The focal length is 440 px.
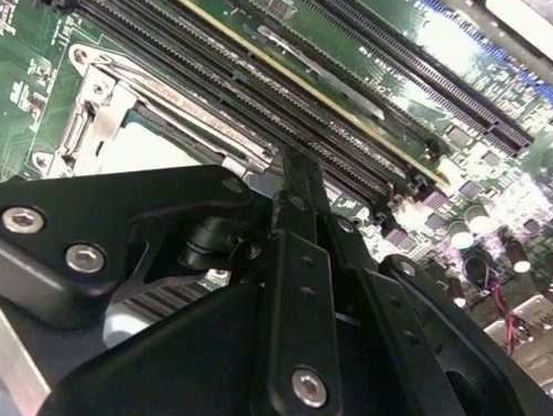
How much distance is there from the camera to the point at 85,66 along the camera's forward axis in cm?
16.3

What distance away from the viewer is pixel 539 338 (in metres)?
0.179

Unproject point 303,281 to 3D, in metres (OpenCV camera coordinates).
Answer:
(0.005, 0.014, 0.085)

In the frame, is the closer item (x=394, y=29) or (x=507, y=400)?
(x=507, y=400)

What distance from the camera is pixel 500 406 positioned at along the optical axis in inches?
3.47

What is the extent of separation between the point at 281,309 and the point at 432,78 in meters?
0.099

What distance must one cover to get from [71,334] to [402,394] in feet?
0.179

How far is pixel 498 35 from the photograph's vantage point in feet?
0.246

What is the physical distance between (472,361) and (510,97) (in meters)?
0.094

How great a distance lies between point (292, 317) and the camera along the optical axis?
7.5 cm

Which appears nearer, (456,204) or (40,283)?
(40,283)

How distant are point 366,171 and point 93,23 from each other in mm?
114

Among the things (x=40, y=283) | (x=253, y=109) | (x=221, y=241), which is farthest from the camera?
(x=253, y=109)

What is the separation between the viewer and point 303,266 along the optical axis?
9.0cm

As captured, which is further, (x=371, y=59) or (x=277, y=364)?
(x=371, y=59)

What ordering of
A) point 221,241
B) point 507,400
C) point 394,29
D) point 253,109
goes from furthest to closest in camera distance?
point 253,109, point 394,29, point 221,241, point 507,400

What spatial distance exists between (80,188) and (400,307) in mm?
69

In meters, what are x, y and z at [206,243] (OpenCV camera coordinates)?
(-0.017, 0.009, 0.106)

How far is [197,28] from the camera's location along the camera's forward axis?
0.487 feet

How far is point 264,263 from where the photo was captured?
9.4 centimetres

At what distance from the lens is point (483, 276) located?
6.75 inches

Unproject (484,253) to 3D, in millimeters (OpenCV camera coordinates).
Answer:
(85, 18, 181)

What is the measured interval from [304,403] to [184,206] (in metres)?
0.049
